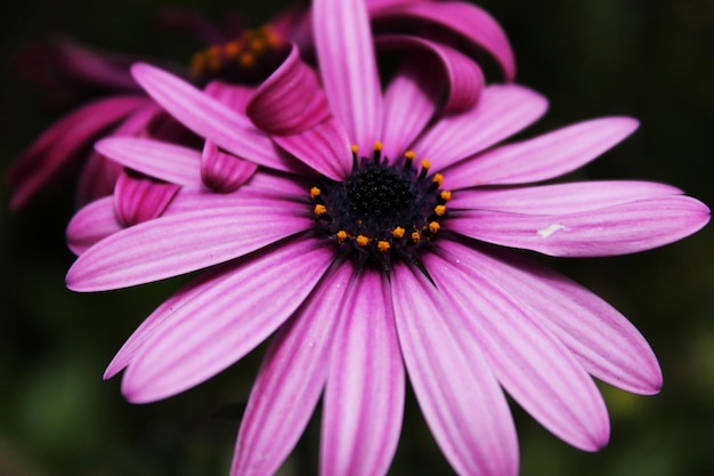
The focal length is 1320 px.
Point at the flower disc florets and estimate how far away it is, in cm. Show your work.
Position in the image: (381, 208)
Opposite edges: (315, 217), (449, 198)
Size in pixels = √((449 - 315)² + (217 - 198)²) = 135 px
True size ≈ 1.5 cm
Depth = focal length × true size / size in pixels = 1320 × 1.5 / 135 = 14.7 cm
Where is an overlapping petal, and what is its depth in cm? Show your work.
Position in the image: (222, 320)
Opposite edges: (124, 393), (323, 247)
Size in pixels = √((323 - 124)² + (393 - 247)²) = 247 px
True size ≈ 2.4 cm
Depth = focal length × true size / size in pixels = 1320 × 2.4 / 247 = 12.8 cm
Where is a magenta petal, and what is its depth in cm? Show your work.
Position in the image: (590, 227)
Opposite edges: (453, 230), (706, 223)
Size in pixels = √((706 - 453)² + (230 - 223)²) = 253 px
True size ≈ 2.6 cm
Depth = focal length × true size / size in pixels = 1320 × 2.6 / 253 = 13.6 cm
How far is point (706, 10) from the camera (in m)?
0.19
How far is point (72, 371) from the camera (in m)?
0.20
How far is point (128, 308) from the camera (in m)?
0.20
